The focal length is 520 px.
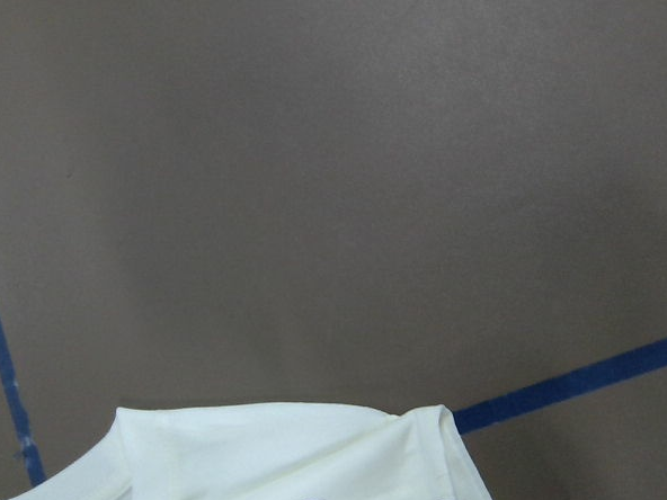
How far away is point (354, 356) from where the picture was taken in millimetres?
235

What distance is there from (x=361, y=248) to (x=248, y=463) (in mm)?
112

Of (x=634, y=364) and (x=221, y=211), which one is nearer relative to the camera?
(x=634, y=364)

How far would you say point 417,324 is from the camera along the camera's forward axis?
0.752 ft

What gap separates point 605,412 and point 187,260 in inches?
7.83

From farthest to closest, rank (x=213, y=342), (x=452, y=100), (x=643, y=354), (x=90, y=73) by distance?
(x=90, y=73), (x=213, y=342), (x=452, y=100), (x=643, y=354)

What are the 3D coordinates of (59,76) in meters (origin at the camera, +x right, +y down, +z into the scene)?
(-0.154, -0.098, 0.293)

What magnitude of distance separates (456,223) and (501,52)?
0.078 m

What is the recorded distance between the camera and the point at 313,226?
0.246 m

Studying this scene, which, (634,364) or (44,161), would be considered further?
(44,161)

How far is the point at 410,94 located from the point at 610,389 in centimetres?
15.1

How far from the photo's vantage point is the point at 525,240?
0.721ft

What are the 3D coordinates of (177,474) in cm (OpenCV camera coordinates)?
(-7.4, 10.7, 24.7)

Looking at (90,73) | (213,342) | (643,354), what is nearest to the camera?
(643,354)

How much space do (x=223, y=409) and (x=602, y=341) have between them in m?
0.169

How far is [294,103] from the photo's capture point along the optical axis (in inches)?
9.96

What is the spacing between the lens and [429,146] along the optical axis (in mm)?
234

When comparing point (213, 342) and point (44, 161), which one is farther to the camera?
point (44, 161)

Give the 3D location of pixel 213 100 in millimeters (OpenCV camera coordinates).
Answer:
(-61, -76, 265)

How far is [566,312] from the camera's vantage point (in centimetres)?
21.3

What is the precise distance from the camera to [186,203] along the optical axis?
26.5 centimetres

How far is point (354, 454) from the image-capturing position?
22.6 centimetres

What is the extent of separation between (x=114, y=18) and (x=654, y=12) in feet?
0.866
